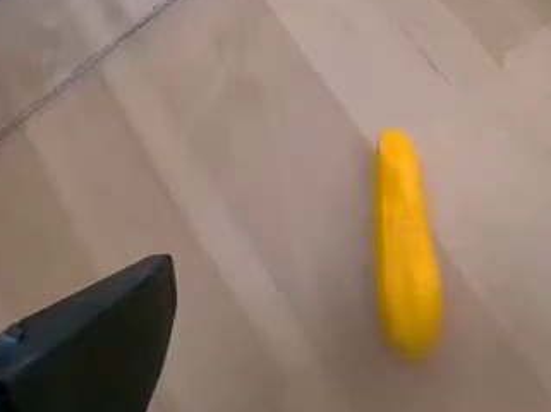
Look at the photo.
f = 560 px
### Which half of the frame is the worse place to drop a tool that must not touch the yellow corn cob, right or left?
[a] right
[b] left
[a]

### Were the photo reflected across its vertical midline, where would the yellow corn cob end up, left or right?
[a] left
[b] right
[a]

